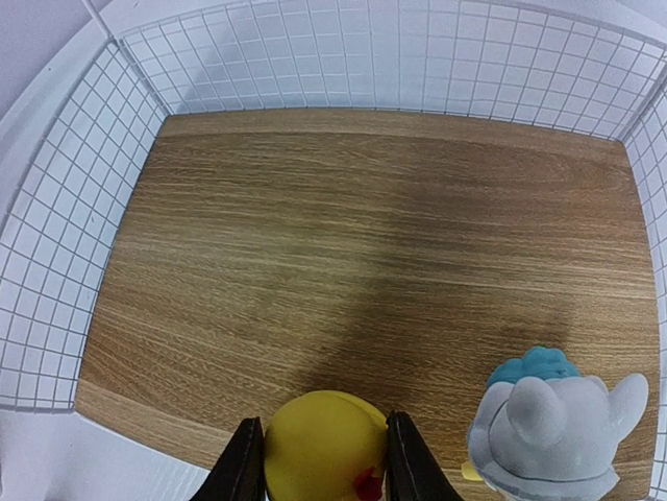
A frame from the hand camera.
Depth estimate for the small yellow toy seen at (325, 448), please. Spell it out.
=> seventy-nine millimetres
How far back is point (306, 352) relative to the grey-white toy seen at (551, 423), as seen by the camera? Spell it out.
=> seventy-seven millimetres
Estimate the camera's range to point (189, 338). Spell it out.
=> one hundred fifty-two millimetres
whats closer to the camera point (486, 212) or point (211, 182)
=> point (486, 212)
Report the point-to-point distance between point (441, 328) and the small yellow toy seen at (325, 448). Spell it out.
=> seventy-seven millimetres
